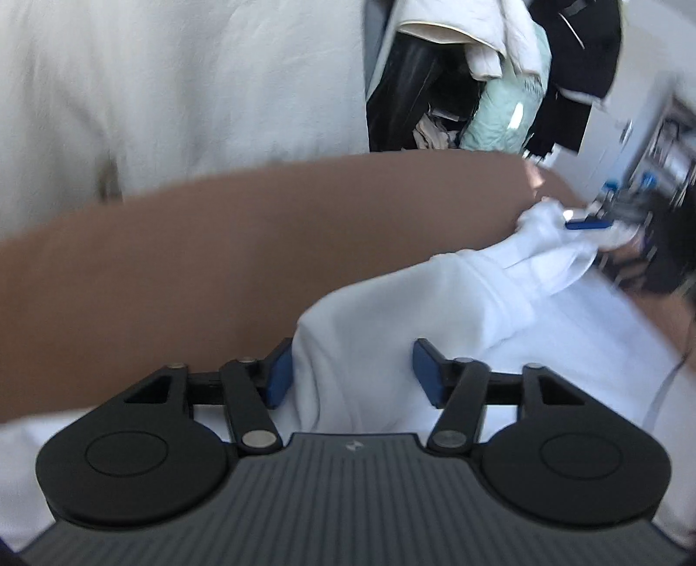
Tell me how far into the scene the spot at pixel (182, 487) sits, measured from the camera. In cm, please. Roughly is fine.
Approximately 4 cm.
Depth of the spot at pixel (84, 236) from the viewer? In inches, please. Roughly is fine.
I'd estimate 8 in.
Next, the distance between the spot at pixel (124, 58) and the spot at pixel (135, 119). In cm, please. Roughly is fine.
About 9 cm apart.
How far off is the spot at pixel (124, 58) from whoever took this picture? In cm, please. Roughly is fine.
Looks like 26 cm.
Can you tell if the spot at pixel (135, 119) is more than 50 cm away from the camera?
no
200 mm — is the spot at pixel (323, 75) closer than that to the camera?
no
